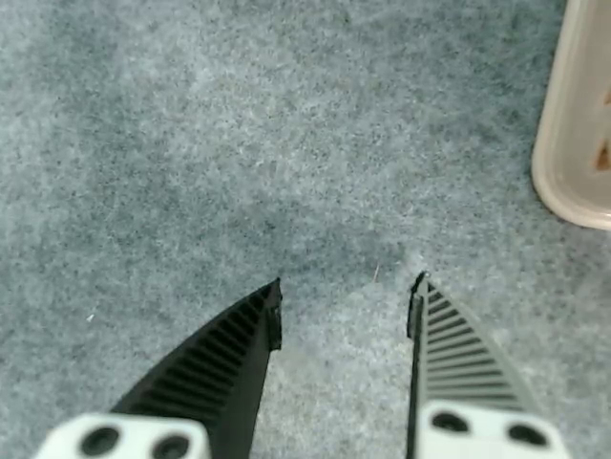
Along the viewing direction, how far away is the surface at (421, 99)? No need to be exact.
It's about 13 centimetres away.
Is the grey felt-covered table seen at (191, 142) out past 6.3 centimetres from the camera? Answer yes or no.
Yes.
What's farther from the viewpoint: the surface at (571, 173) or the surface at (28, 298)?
The surface at (28, 298), I'd say.
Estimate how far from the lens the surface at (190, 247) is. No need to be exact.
It's about 14 centimetres away.
